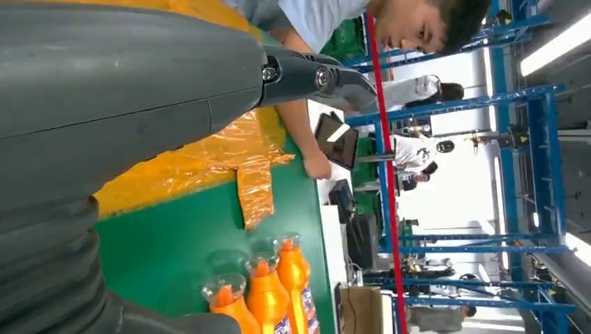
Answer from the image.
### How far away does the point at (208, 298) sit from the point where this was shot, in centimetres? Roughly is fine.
It's 41 cm away.

